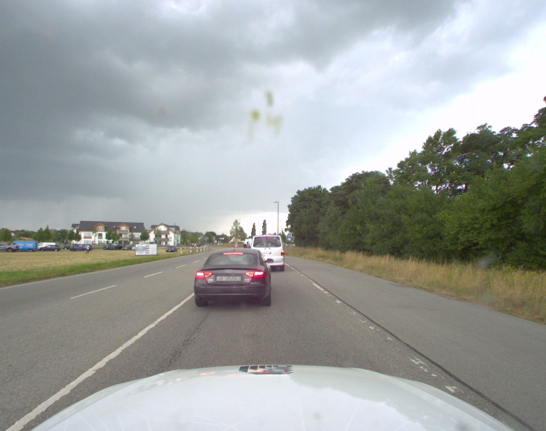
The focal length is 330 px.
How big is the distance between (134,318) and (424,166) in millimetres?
31922

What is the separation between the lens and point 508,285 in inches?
362

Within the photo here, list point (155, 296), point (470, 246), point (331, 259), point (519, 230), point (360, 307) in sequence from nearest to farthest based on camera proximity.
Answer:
point (360, 307), point (155, 296), point (519, 230), point (470, 246), point (331, 259)

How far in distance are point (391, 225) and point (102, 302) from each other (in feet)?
76.2

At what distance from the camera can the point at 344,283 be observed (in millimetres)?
12414

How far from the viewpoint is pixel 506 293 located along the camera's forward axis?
9006 millimetres

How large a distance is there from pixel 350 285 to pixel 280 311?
5520mm

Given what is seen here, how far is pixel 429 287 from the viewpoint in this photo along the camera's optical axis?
39.6ft

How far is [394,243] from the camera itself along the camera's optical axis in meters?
25.5

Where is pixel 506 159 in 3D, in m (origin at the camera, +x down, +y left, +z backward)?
(-4.96, -21.44, -31.32)

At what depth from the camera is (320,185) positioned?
72.0 metres

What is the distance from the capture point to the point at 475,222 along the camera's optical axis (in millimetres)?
16489

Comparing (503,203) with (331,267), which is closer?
(503,203)

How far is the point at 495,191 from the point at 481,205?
5.69 feet

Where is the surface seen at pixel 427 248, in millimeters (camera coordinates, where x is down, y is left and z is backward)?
(2027, -9298, -20002)

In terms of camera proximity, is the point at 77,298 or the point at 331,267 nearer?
the point at 77,298

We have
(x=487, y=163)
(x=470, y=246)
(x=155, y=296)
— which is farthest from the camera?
(x=487, y=163)

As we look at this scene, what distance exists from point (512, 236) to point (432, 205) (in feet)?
20.2

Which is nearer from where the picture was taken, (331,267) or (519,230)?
(519,230)

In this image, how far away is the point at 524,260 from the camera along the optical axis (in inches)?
611

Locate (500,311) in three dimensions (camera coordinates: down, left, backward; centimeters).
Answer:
(226, -532, -768)

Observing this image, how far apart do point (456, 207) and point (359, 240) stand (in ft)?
40.4

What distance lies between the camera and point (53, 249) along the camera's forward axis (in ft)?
229
